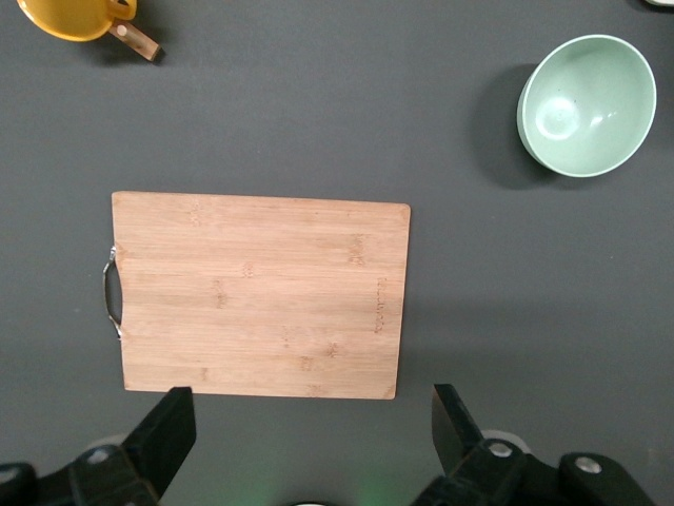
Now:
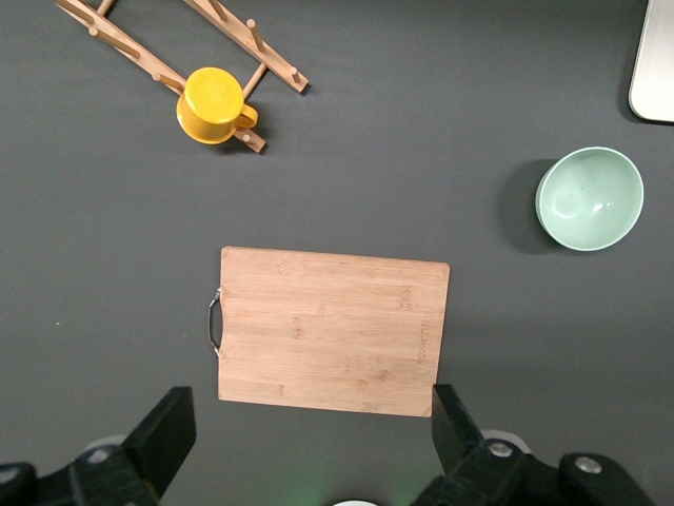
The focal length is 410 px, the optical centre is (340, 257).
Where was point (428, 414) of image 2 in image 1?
[390, 396]
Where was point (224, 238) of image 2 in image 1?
[116, 181]
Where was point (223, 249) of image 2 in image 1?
[114, 194]
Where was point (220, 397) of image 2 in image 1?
[127, 387]
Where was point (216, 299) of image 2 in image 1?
[111, 262]
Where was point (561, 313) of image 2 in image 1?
[551, 263]
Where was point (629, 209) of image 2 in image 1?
[637, 121]
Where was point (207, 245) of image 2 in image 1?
[94, 190]
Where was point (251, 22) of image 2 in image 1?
out of view
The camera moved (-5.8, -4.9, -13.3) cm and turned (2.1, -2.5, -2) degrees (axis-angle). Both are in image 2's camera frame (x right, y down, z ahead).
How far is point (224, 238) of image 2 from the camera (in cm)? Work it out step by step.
Match in image 1: (116, 181)
Lens distortion: small
With the camera's turn undone = (116, 181) rotated by (-2.1, 2.5, 2) degrees = (142, 191)
Shift in x = 142 - 224 = -82 px
Pixels from centre = 142 - 340 = -198 px
Depth = (focal length * move right - pixels from centre * move ahead) / shift = (410 * (-5.8) - (-198) * (-13.3)) / (-82) = (-2378 - 2633.4) / (-82) = -5011.4 / (-82) = 61.1 cm
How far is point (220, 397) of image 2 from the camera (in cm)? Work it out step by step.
Match in image 1: (127, 387)
Lens distortion: small
With the camera's turn undone = (127, 387) rotated by (-2.1, 2.5, 2) degrees = (142, 394)
Shift in x = 142 - 220 = -78 px
Pixels from centre = 142 - 340 = -198 px
Depth = (focal length * move right - pixels from centre * move ahead) / shift = (410 * (-5.8) - (-198) * (-13.3)) / (-78) = (-2378 - 2633.4) / (-78) = -5011.4 / (-78) = 64.2 cm
